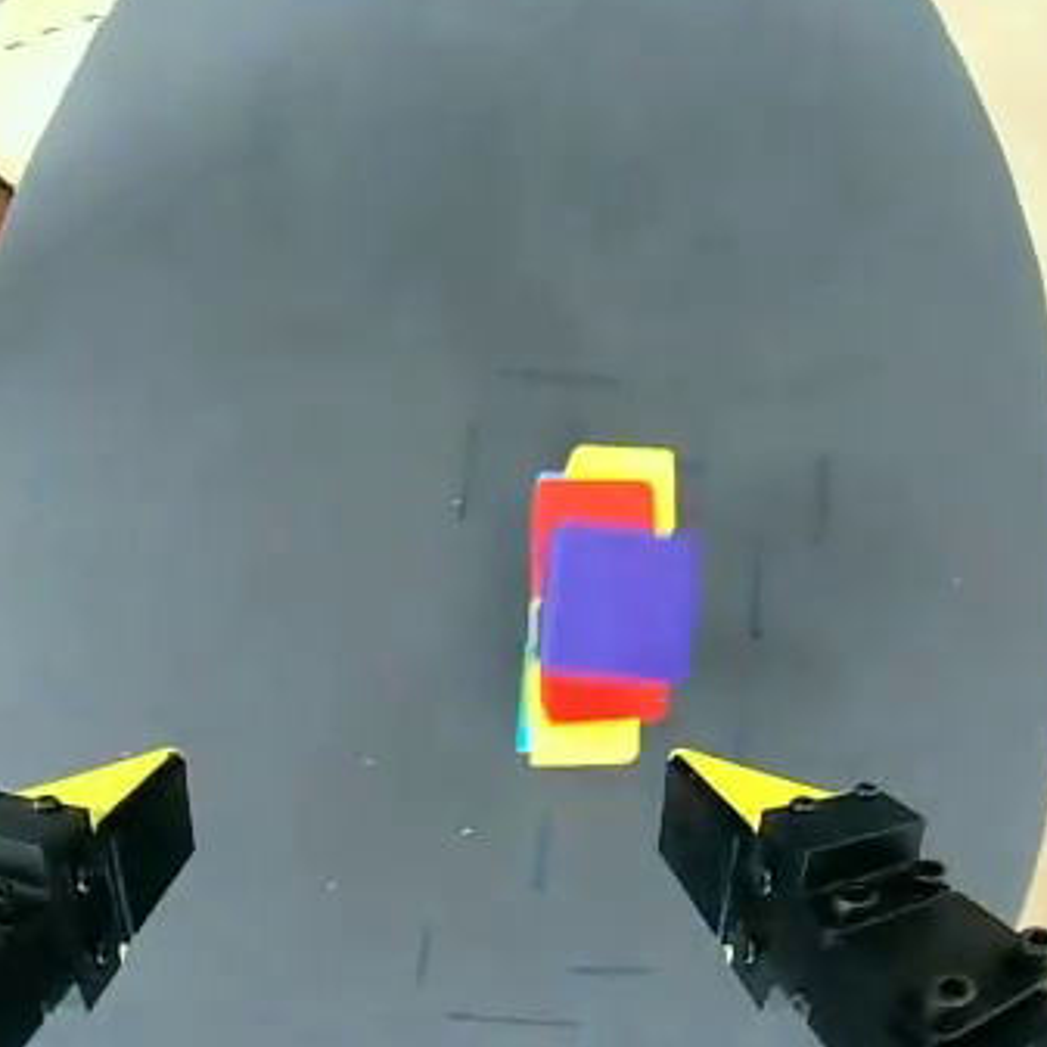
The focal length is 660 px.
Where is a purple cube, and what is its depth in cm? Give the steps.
Location: (619, 616)
Endpoints: (613, 674), (626, 532)
Size in the image = √((626 - 613)² + (674 - 532)²) = 143 px
Real size ≈ 3.3 cm
Depth = focal length · real size / size in the image = 660 · 3.3 / 143 = 15.2 cm
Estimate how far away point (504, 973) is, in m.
0.25
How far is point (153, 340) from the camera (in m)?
0.31
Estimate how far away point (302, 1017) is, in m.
0.26
